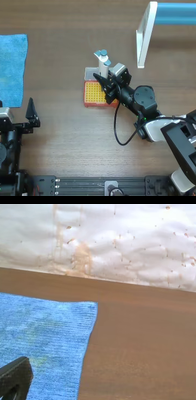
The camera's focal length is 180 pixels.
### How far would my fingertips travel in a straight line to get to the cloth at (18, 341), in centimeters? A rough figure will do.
29

